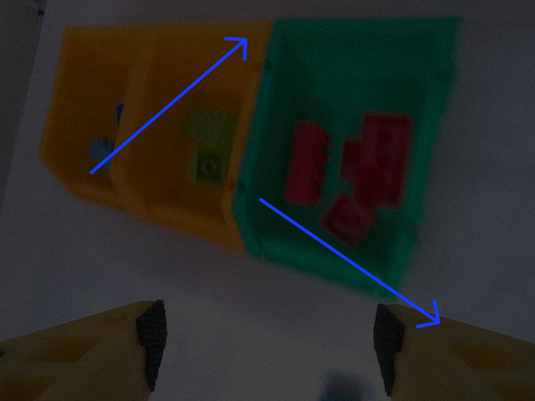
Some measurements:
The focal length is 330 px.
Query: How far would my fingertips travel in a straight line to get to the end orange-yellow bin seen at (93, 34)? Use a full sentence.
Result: From the end effector fingertips to the end orange-yellow bin seen at (93, 34) it is 343mm.
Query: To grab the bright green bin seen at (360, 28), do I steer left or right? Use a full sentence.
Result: Horizontally, the bright green bin seen at (360, 28) is offset from the gripper to the right.
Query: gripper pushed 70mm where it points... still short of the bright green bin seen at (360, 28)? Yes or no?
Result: Yes.
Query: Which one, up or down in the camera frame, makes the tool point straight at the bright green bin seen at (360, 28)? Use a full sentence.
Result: In my own camera frame, to point at the bright green bin seen at (360, 28) I have to go up.
